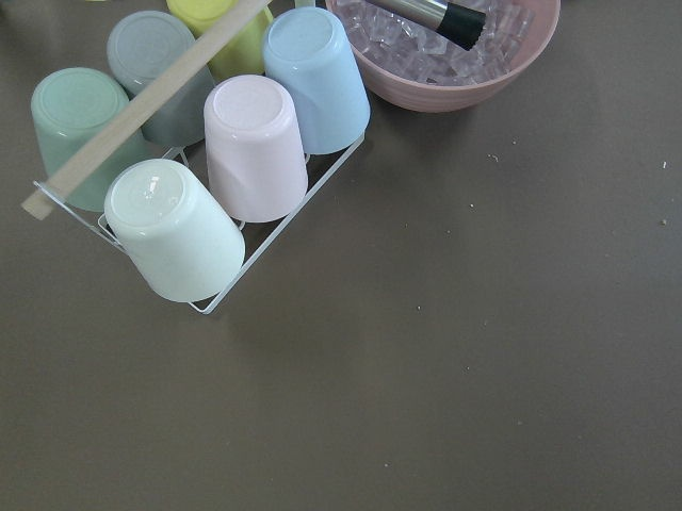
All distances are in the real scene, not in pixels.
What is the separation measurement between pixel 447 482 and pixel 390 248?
20.3 cm

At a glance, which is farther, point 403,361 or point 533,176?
point 533,176

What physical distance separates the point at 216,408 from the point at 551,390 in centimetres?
28.5

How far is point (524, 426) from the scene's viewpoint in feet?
1.365

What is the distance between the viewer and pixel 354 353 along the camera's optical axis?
0.430 meters

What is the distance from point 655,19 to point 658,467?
1.477ft

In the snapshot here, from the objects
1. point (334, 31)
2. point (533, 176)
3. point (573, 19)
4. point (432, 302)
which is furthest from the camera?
point (573, 19)

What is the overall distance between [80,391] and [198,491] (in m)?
0.131

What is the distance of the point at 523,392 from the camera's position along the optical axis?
0.423 metres

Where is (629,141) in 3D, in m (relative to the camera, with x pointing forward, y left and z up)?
(0.486, -0.283, 0.116)

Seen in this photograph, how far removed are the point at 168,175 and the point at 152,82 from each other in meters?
0.058

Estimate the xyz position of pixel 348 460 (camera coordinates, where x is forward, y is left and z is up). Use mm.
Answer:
(408, -6, -166)

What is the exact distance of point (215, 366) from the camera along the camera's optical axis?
0.426m

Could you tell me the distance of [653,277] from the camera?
45.1cm

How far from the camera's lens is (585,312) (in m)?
0.442

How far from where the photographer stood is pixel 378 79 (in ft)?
1.327

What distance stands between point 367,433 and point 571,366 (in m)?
0.186

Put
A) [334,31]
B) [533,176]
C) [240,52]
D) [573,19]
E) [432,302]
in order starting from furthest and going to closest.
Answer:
1. [573,19]
2. [533,176]
3. [432,302]
4. [240,52]
5. [334,31]

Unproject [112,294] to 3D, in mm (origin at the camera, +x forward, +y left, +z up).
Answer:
(441, 204, -32)

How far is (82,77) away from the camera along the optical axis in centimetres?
31.9

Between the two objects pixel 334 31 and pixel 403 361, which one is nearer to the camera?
pixel 334 31

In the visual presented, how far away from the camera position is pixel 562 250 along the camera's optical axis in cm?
45.6

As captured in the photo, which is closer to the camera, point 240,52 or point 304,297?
point 240,52
